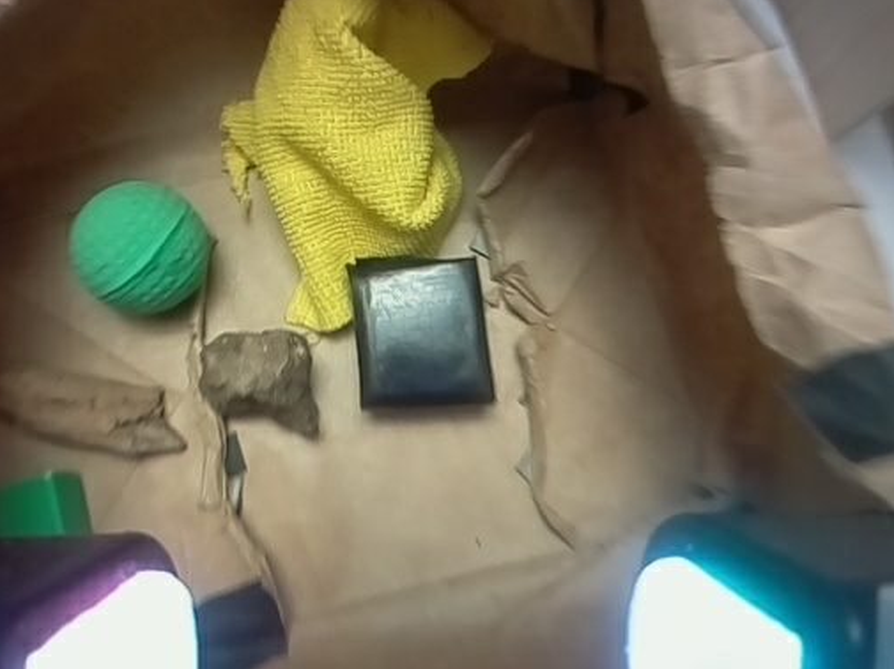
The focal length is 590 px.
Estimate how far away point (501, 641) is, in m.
0.185
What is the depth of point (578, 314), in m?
0.200
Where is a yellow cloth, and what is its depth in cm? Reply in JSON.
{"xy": [349, 131], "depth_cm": 16.6}
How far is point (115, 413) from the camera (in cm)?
18.1
